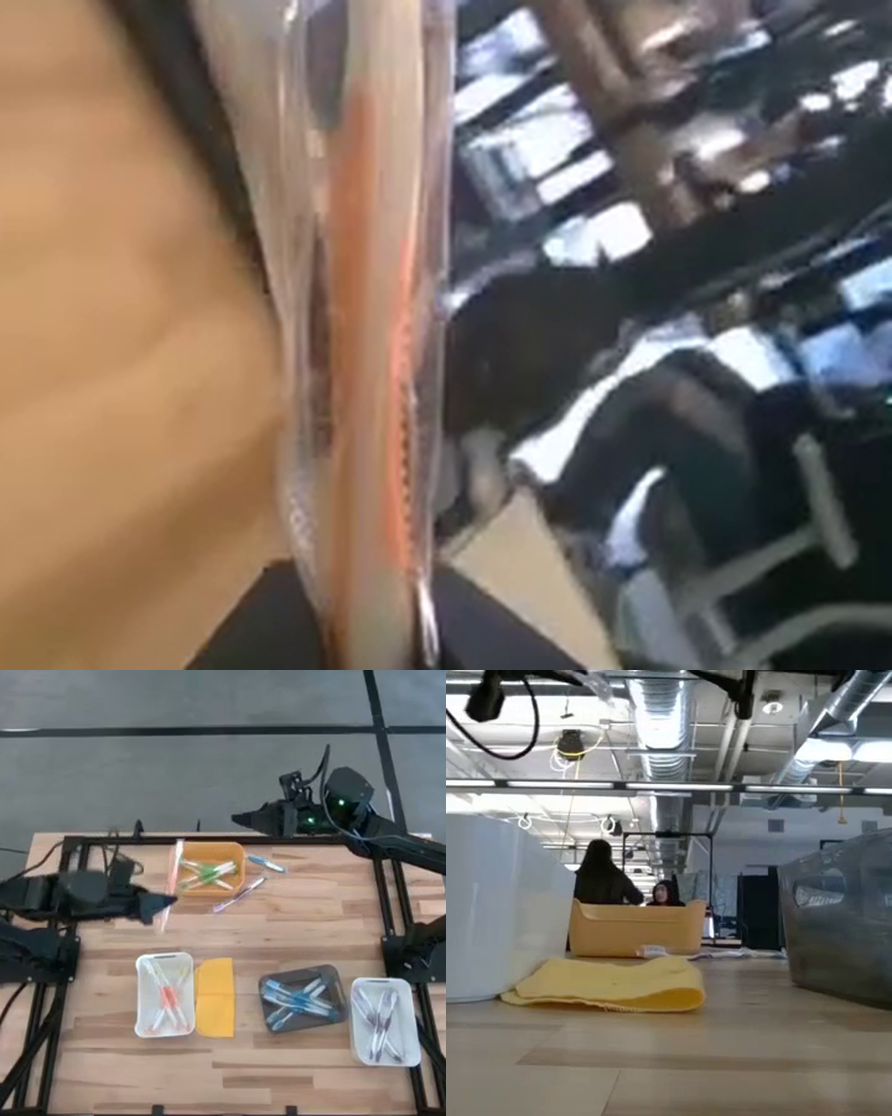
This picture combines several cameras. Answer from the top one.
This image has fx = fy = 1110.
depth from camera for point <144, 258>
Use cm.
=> 62.3 centimetres
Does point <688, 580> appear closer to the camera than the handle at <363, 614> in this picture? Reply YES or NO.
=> NO
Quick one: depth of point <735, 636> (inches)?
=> 91.4 inches
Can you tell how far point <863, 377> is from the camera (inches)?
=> 92.9 inches
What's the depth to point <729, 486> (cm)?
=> 236.9 centimetres
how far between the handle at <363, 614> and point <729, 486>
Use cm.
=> 237.1 centimetres
